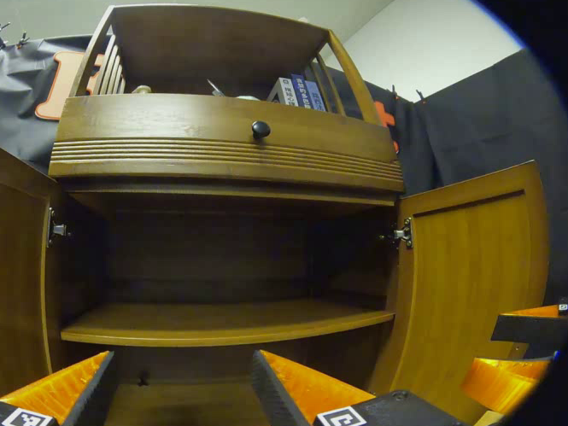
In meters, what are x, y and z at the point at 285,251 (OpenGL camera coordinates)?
(0.006, -0.105, -0.667)

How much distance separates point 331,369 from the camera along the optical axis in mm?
562

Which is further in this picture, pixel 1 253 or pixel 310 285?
pixel 310 285

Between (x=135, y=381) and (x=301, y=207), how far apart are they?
2.010ft

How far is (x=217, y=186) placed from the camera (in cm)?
32.2

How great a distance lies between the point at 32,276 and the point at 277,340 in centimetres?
29.1

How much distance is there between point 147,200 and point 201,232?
265 millimetres

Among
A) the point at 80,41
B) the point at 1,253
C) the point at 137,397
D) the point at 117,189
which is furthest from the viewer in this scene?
the point at 80,41

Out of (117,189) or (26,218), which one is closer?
(26,218)

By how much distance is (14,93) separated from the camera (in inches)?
16.48

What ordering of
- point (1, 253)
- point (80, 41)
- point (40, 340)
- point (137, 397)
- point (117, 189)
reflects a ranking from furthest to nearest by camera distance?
1. point (80, 41)
2. point (137, 397)
3. point (117, 189)
4. point (40, 340)
5. point (1, 253)

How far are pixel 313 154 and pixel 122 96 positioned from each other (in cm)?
28.0

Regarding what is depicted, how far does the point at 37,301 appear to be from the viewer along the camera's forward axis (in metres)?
0.175

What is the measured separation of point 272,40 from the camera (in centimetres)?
60.9

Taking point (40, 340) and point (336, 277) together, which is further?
point (336, 277)

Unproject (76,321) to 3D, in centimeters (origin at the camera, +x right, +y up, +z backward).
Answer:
(-26.4, -16.8, -25.7)

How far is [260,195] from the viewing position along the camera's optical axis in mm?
346

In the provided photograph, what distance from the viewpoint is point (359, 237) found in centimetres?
54.0

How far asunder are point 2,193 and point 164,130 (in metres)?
0.212

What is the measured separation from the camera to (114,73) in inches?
19.99

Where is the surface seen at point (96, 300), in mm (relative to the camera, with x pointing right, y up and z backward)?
(-331, -184, -385)

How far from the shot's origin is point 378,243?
1.594 feet

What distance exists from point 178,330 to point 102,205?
24.6 cm
